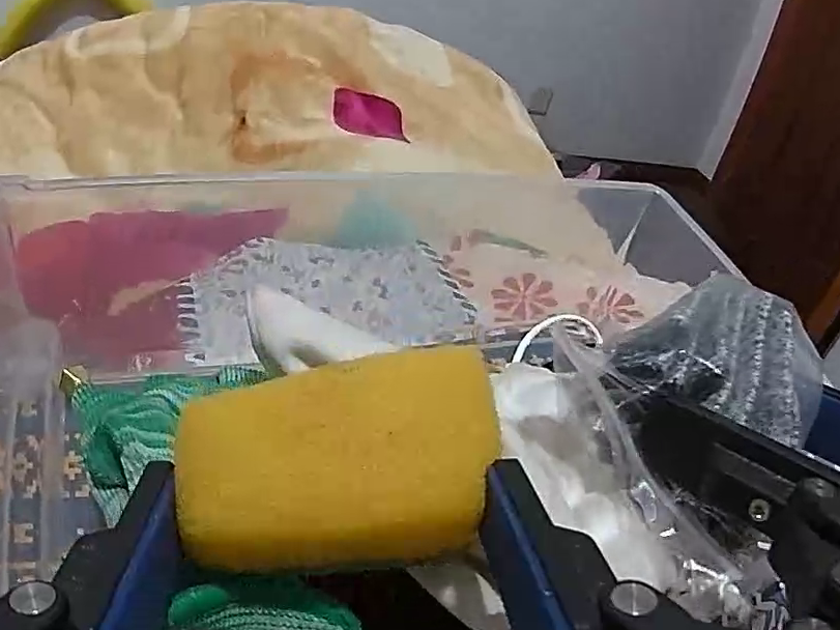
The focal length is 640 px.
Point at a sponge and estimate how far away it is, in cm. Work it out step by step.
Position in the image: (334, 459)
Endpoints: (175, 478), (500, 447)
Size in the image = √((500 − 175)² + (478 − 447)²) = 326 px
True size ≈ 5.9 cm
Distance from the camera = focal length × true size ÷ size in the image = 640 × 5.9 ÷ 326 = 11.6 cm
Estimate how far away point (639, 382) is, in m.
0.142
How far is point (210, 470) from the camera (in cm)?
10.7
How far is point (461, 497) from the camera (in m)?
0.108
